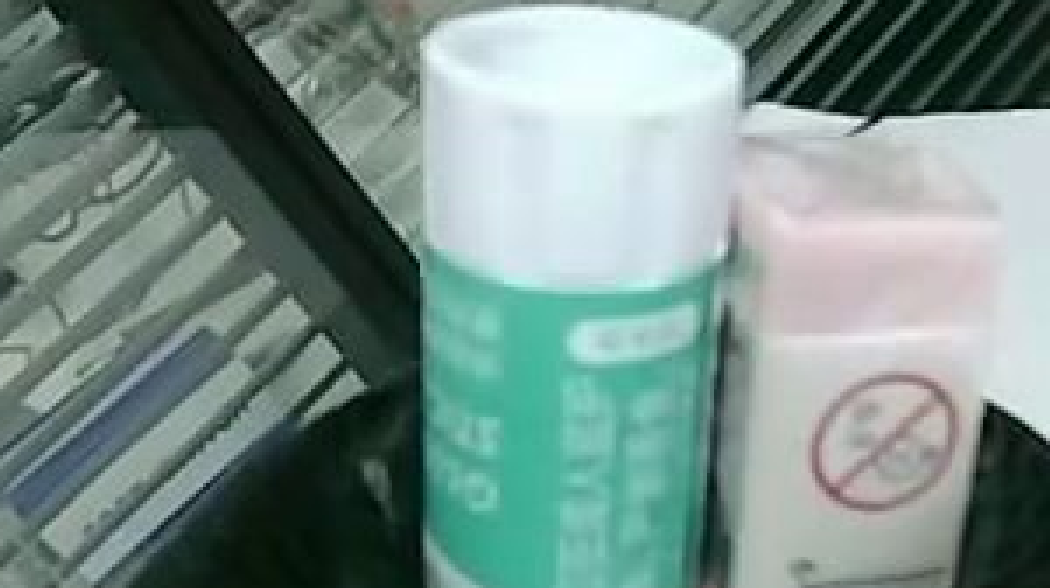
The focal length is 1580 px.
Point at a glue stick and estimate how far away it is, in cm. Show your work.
Location: (582, 124)
Edge pixels: (425, 518), (698, 518)
Apparent span = 698 - 425 = 273 px
Real span ≈ 1.9 cm
Distance = focal length · real span / apparent span = 1580 · 1.9 / 273 = 11.0 cm
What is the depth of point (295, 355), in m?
0.69
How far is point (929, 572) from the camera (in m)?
0.12
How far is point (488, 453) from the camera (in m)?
0.11
